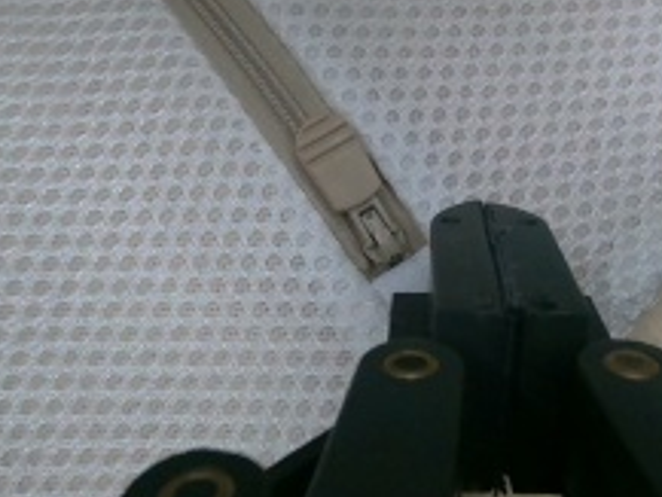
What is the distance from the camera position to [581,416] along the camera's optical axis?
6.2 cm

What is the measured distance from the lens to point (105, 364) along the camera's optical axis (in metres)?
0.108

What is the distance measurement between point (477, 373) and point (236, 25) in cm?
8.8

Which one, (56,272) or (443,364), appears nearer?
(443,364)

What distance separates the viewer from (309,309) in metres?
0.105

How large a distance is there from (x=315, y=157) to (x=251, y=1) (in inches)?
1.36

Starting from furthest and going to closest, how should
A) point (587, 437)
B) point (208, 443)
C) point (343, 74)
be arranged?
point (343, 74) → point (208, 443) → point (587, 437)

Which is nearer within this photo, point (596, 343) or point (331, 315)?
point (596, 343)

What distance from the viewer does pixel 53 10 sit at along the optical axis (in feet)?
0.427

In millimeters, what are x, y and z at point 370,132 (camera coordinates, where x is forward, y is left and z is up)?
(118, -7, 21)

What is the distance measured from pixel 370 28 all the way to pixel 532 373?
82mm

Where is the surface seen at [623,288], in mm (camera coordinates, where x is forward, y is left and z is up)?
(108, -50, -7)

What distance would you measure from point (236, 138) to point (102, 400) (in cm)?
4.8

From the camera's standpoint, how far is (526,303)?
0.066 metres

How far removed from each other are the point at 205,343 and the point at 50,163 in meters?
0.042

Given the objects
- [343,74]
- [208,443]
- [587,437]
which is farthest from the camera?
[343,74]

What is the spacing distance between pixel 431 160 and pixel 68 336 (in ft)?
0.208

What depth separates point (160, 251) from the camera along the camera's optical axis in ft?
0.357

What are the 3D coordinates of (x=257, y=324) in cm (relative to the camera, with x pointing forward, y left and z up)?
(10.5, 1.1, -1.2)

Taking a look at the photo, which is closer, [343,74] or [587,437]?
[587,437]

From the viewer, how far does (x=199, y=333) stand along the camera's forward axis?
0.106 meters

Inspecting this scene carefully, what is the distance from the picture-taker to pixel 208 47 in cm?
12.6

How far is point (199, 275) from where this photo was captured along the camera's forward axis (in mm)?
108
